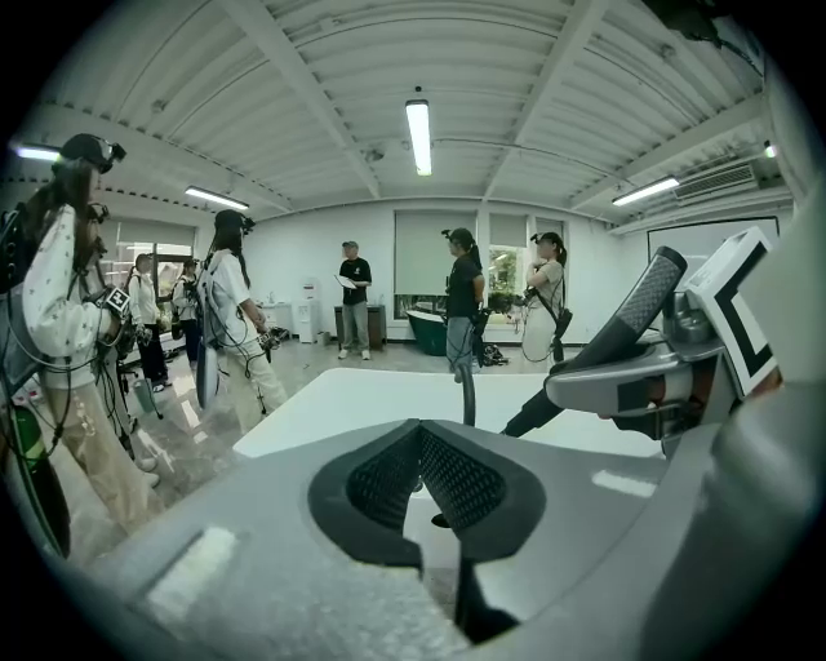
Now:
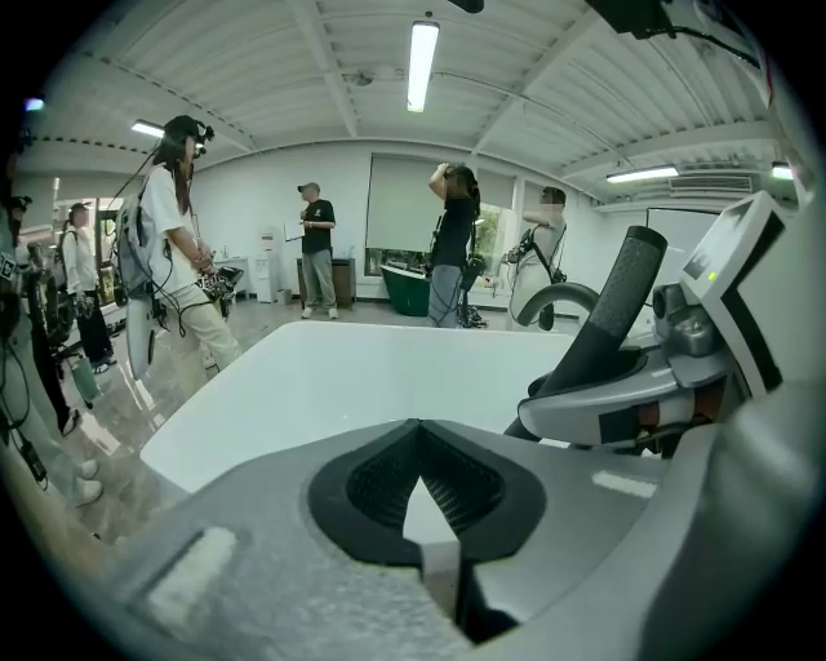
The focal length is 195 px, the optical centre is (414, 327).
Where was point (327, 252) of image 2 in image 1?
[363, 303]
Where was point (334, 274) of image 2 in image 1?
[369, 321]
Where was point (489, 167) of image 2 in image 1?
[501, 210]
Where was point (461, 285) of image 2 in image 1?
[473, 332]
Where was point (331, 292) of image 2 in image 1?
[365, 336]
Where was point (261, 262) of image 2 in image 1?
[303, 308]
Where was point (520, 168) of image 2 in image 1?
[530, 207]
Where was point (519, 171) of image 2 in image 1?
[529, 209]
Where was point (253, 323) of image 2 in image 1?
[296, 361]
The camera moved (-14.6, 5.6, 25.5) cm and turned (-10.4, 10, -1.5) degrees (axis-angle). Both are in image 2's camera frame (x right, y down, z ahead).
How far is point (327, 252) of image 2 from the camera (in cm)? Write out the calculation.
In image 1: (363, 303)
Lens distortion: small
Without the rotation = (363, 303) rotated by (10.4, -10, 1.5) degrees = (323, 261)
Shift in y = 261 − 252 = 9 px, too small to triangulate
Estimated depth ≈ 212.2 cm
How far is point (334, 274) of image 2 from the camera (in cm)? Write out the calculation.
In image 1: (369, 321)
Lens distortion: small
Without the rotation = (369, 321) rotated by (10.4, -10, 1.5) degrees = (330, 282)
Shift in y = 282 − 274 = 8 px, too small to triangulate
Estimated depth ≈ 248.5 cm
